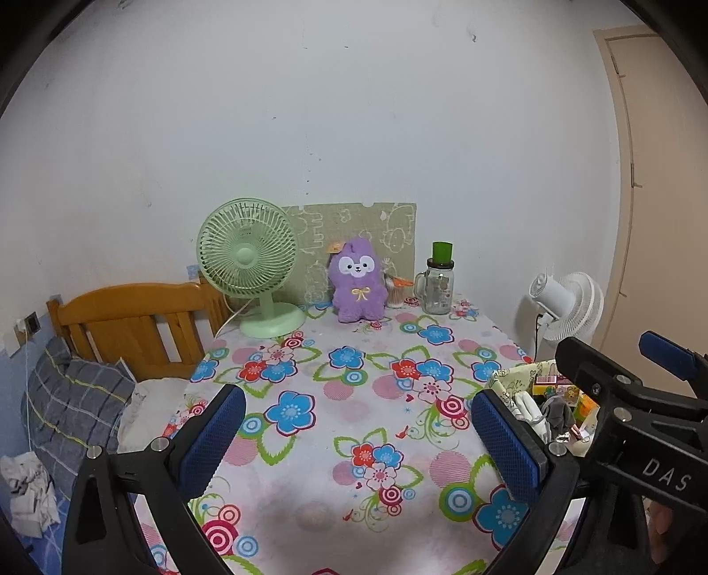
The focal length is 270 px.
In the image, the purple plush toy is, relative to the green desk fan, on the right.
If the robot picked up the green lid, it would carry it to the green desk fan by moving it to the left in the frame.
